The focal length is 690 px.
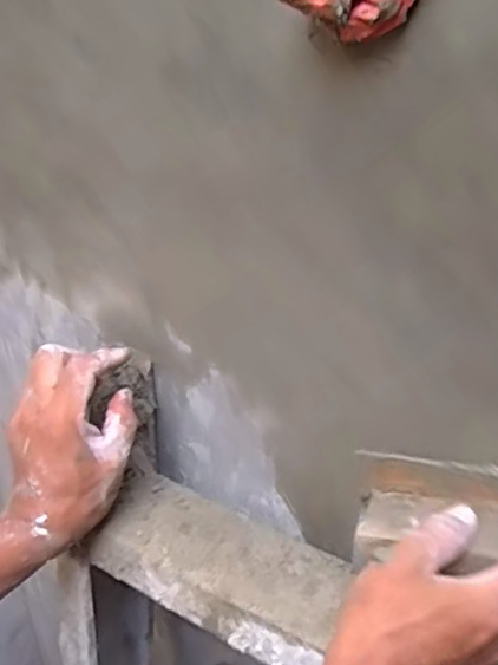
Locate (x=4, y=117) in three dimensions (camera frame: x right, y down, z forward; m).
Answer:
(-0.177, -0.156, 0.505)

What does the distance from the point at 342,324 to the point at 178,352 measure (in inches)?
6.02

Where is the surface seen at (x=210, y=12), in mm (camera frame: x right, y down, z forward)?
(-21, -172, 365)

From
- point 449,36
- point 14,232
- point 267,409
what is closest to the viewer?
point 449,36

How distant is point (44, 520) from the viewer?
0.463m

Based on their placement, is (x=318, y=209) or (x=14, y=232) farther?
(x=14, y=232)

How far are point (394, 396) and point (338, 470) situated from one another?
81 millimetres

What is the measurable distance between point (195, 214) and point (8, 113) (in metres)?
0.160

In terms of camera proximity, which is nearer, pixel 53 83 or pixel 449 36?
pixel 449 36

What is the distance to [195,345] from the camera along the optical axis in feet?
1.676

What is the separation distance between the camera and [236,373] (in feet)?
1.628

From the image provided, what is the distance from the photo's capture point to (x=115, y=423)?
497mm

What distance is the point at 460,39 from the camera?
0.296m

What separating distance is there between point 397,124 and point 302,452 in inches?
9.59

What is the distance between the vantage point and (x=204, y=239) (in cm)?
47.3

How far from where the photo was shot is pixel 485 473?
0.398 meters

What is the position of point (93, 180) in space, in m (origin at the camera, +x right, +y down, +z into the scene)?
(-0.109, -0.108, 0.492)

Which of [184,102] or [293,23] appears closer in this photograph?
[293,23]

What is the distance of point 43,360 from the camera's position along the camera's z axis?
0.482 m

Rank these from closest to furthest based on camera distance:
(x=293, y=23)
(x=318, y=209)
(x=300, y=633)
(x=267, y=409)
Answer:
(x=293, y=23), (x=318, y=209), (x=300, y=633), (x=267, y=409)

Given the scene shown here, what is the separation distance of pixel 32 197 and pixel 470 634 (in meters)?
0.417

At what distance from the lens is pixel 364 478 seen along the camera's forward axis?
45.4 cm

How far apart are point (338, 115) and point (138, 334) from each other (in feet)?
0.835
